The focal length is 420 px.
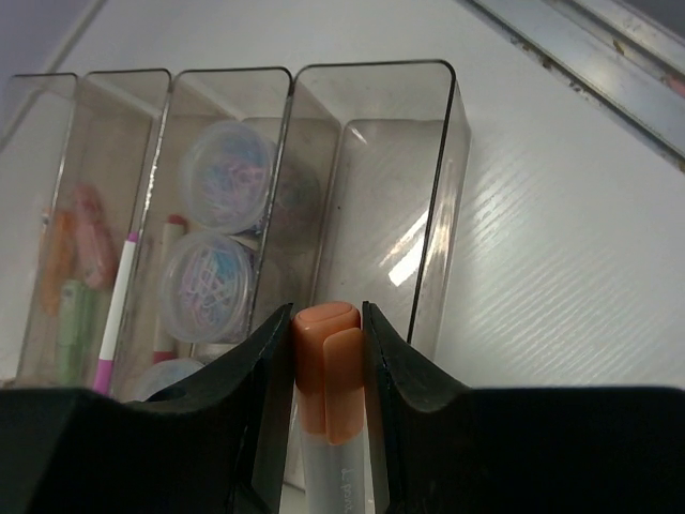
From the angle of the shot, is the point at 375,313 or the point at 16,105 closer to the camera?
the point at 375,313

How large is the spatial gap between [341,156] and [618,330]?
172 mm

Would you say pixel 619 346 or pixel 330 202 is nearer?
pixel 619 346

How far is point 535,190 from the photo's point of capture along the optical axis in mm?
217

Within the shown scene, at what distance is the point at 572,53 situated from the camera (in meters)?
0.222

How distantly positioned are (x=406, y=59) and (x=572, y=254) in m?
0.147

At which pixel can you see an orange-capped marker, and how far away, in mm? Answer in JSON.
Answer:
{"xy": [325, 369], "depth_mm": 132}

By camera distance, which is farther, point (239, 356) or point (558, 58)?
point (558, 58)

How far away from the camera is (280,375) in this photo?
10.8 cm

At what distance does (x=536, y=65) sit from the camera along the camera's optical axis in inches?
8.87

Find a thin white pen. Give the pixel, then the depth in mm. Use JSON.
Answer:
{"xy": [119, 312], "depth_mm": 304}

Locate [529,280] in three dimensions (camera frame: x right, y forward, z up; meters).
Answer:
(0.093, 0.212, -0.010)

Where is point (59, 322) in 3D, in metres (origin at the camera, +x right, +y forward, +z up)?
(-0.218, 0.320, -0.048)

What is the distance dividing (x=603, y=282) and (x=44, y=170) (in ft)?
1.422

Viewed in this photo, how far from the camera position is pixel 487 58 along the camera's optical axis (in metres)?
0.234

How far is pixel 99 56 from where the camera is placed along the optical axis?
36.0cm

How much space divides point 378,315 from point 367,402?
0.084 ft

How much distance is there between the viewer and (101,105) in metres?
0.280

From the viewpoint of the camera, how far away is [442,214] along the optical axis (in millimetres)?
229
